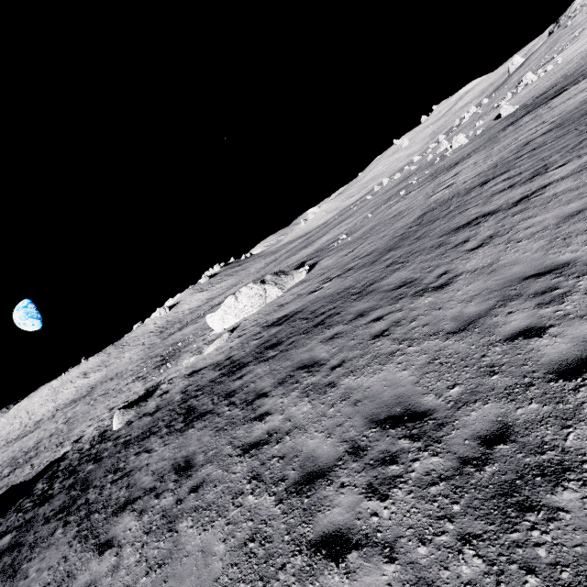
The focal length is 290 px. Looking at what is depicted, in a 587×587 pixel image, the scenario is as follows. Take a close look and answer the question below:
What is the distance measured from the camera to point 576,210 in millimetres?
6945

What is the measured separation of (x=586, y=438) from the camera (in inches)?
114

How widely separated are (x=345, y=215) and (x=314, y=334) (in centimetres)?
5252

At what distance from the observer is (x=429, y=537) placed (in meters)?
2.97

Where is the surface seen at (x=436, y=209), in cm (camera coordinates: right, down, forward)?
(770, -453, 1584)

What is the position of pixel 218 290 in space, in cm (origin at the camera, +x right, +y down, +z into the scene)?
(-2014, -86, 7906)

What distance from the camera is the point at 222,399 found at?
1026cm

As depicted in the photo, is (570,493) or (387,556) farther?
(387,556)

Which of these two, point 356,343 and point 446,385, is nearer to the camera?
point 446,385

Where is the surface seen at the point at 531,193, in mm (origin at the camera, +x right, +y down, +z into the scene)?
(7698, -3248, 9492)

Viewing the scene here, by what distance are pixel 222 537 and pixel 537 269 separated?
24.7 ft

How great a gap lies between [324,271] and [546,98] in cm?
2693

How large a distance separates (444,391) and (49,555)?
1023cm

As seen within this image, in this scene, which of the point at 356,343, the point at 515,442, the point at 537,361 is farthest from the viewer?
the point at 356,343

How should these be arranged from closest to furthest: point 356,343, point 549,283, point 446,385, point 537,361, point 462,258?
point 537,361 < point 446,385 < point 549,283 < point 356,343 < point 462,258

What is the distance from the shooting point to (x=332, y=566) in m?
3.29

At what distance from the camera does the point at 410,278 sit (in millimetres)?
9766

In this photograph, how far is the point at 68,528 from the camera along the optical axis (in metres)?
8.08

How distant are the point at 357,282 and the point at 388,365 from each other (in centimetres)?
767

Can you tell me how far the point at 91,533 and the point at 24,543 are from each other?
4.18 m

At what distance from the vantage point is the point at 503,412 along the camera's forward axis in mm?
3684

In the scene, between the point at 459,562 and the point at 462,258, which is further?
the point at 462,258

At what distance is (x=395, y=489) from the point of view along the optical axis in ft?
11.9
